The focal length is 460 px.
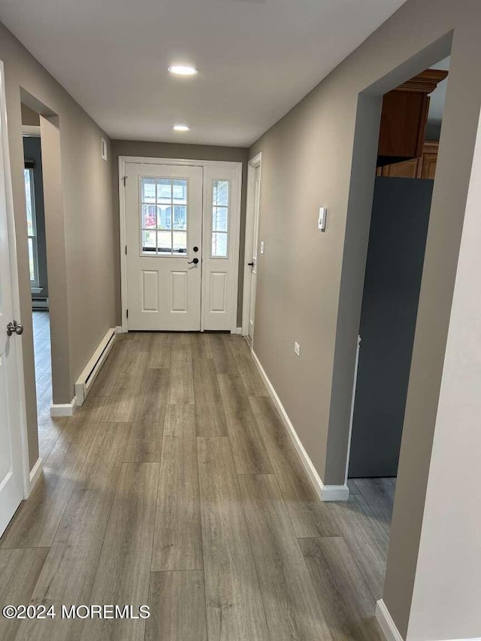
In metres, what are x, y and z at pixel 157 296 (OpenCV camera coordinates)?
(-1.05, -0.30, 5.77)

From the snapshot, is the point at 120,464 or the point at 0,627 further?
the point at 120,464

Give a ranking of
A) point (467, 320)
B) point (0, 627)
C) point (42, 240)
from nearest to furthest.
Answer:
point (467, 320)
point (0, 627)
point (42, 240)

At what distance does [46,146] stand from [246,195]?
2.87 m

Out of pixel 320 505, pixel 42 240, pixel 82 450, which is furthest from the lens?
pixel 42 240

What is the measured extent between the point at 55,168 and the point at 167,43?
4.26 ft

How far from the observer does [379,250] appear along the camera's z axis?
248cm

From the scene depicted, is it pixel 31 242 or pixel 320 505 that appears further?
pixel 31 242

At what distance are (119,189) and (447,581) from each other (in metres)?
5.02

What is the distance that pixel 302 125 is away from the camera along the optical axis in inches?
123

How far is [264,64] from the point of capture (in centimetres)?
242

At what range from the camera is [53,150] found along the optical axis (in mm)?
3051

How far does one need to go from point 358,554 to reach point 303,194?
2.17m

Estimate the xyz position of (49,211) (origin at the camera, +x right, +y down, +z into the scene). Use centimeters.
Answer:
(-132, -75, 315)

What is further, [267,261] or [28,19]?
[267,261]

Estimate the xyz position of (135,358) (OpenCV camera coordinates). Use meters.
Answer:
(-1.10, 0.40, 4.80)

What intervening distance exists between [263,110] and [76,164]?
150cm

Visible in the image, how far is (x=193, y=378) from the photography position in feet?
14.2

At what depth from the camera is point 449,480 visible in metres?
1.50

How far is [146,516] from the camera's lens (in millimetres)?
2330

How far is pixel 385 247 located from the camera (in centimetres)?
247

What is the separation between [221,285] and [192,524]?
12.6 ft

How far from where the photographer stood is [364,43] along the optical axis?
2.05 metres
